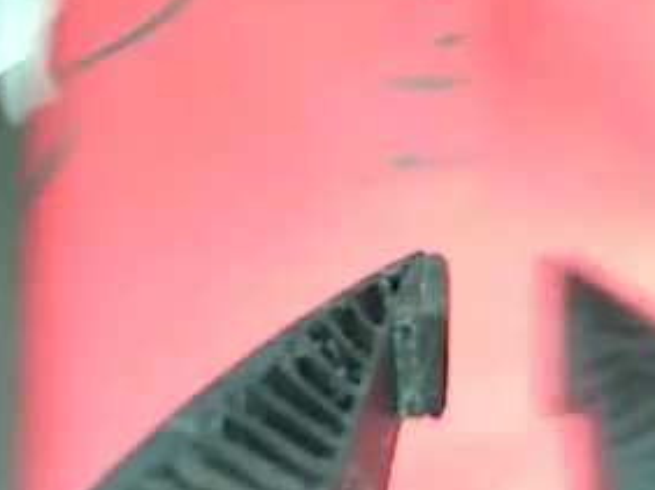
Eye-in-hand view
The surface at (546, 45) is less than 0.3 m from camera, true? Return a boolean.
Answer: True
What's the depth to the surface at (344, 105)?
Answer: 0.221 m.
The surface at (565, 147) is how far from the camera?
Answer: Estimated at 0.218 m.
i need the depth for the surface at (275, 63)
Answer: It's 0.223 m away.
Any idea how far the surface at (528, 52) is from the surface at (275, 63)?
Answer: It's about 0.054 m.
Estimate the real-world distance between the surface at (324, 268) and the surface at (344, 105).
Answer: They're about 0.034 m apart.
